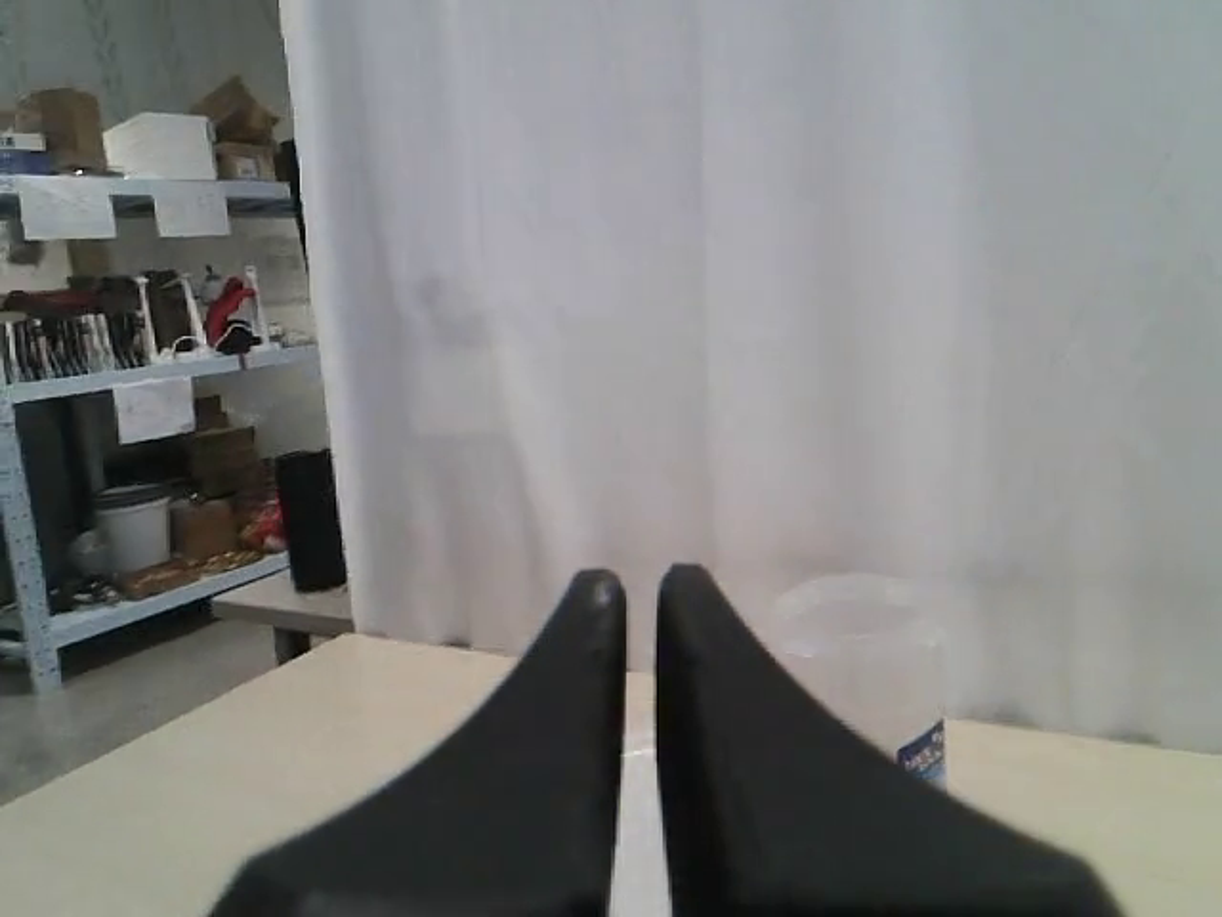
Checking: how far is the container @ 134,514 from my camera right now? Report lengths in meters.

roughly 3.658 m

